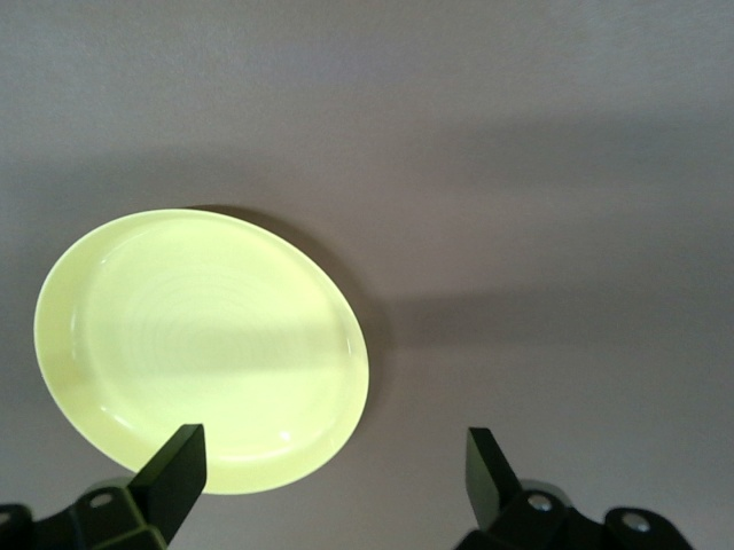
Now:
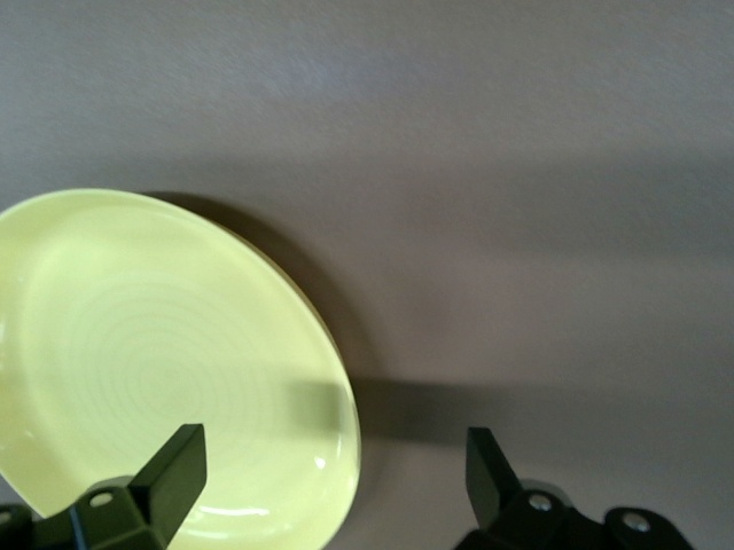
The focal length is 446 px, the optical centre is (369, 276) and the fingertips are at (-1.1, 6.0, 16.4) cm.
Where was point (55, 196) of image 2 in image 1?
[115, 222]
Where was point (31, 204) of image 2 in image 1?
[96, 232]
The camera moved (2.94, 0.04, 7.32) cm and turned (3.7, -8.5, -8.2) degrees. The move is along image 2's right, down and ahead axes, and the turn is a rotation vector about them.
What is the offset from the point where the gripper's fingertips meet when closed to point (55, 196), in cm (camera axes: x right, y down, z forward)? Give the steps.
Same point in image 1: (115, 222)
Lens distortion: small
Without the rotation = (115, 222) rotated by (-3.7, 8.5, 8.2) degrees = (205, 225)
Disparity in x = 205 − 55 = 150 px
Pixels from centre = 205 − 369 = -164 px
Depth = (focal length × move right − pixels from centre × move ahead) / disparity = (446 × 2.94 − (-164) × 7.32) / 150 = (1311.24 − (-1200.48)) / 150 = 2511.72 / 150 = 16.7 cm
Right of the camera ≈ -11.9 cm
Down from the camera ≈ -3.1 cm
Offset = (right, down, depth) − fingertips = (-11.9, -3.1, 16.7) − (-1.1, 6.0, 16.4) = (-10.8, -9.1, 0.3) cm
If I closed now, would that point be between the fingertips? no
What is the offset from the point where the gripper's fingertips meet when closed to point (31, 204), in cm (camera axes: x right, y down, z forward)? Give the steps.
Same point in image 1: (96, 232)
Lens distortion: small
Without the rotation = (96, 232) rotated by (-3.7, 8.5, 8.2) degrees = (187, 232)
Disparity in x = 187 − 31 = 156 px
Pixels from centre = 187 − 369 = -182 px
Depth = (focal length × move right − pixels from centre × move ahead) / disparity = (446 × 2.94 − (-182) × 7.32) / 156 = (1311.24 − (-1332.24)) / 156 = 2643.48 / 156 = 16.9 cm
Right of the camera ≈ -13.0 cm
Down from the camera ≈ -2.8 cm
Offset = (right, down, depth) − fingertips = (-13.0, -2.8, 16.9) − (-1.1, 6.0, 16.4) = (-11.9, -8.8, 0.5) cm
If I closed now, would that point be between the fingertips? no
